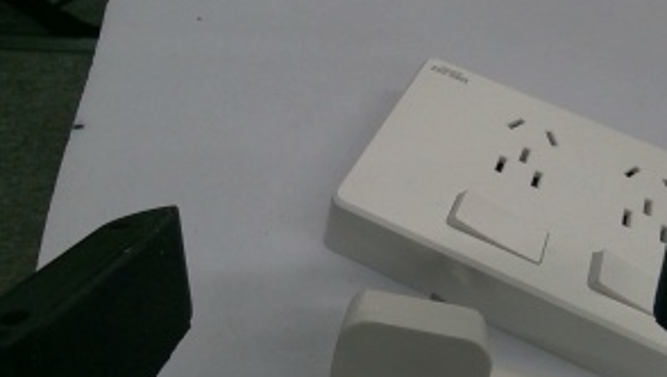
Prompt: Work out how far the spot at pixel x=368, y=244 is from the camera's viewpoint. Measure in inches. No need to be exact. Leave out the unit.
Response: 6

Prompt: Please tell me the depth of the spot at pixel x=105, y=162 as seen from the camera. Measure in inches. No need to be exact. Leave out the unit.
Response: 7

Prompt: How far away does the spot at pixel x=386, y=307 sit from the point where this was shot (inches)? No need to be exact. Leave out the unit.
Response: 4

